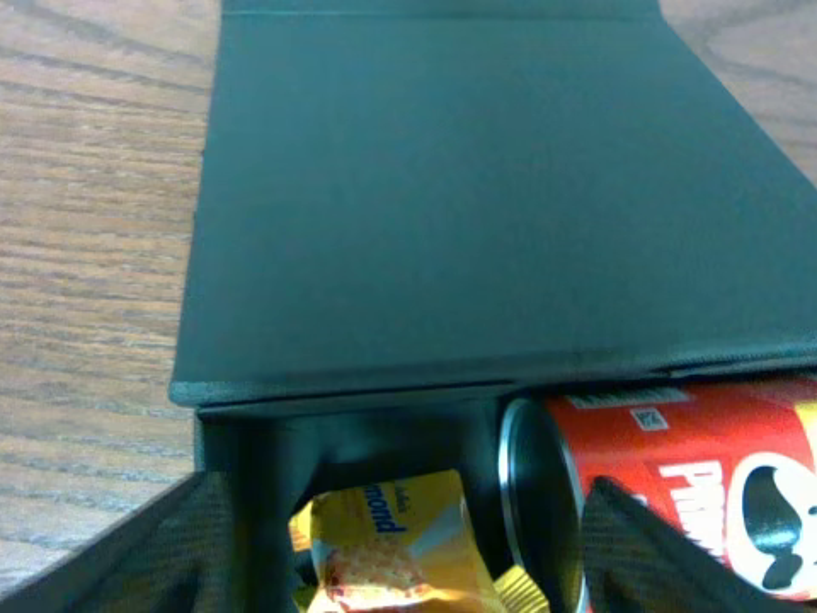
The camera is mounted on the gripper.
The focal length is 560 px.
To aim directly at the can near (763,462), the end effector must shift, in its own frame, down.
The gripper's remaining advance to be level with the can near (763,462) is 4.4 cm.
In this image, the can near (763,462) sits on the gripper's right.
